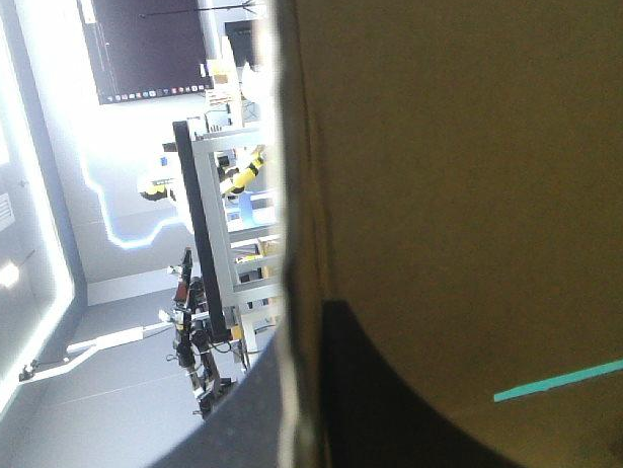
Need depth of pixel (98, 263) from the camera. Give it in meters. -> 6.21 m
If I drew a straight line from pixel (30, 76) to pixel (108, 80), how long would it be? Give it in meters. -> 0.78 m
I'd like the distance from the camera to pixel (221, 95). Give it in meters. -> 3.63 m
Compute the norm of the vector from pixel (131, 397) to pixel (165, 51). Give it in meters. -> 3.65 m
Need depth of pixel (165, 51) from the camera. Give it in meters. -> 5.55 m
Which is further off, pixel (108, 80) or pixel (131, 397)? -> Pixel (108, 80)
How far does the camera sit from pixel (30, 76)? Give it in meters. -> 5.34 m
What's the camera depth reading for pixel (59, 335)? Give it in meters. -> 5.40 m
